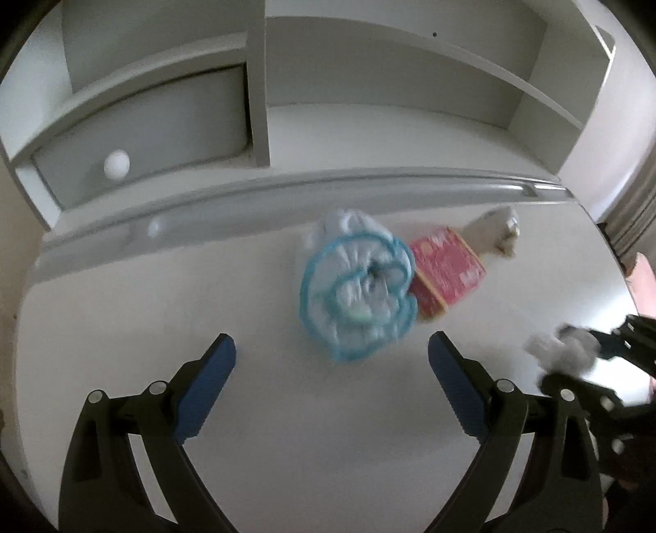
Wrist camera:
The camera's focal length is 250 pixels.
(1) How far from the camera would you say the blue-edged crumpled bag @ (357,283) is in centimetres?
Solution: 10.9 cm
(2) How far from the camera would you say the spot at (240,84) is in centimetres?
Solution: 13.2 cm
(3) How far from the camera would you say the spot at (176,143) is in centimetres?
Solution: 15.7 cm
(4) How far from the camera would you say the spot at (504,144) is in centimetres?
Solution: 30.6 cm
(5) How far from the camera would you say the spot at (486,313) is in centimetres?
Solution: 13.8 cm
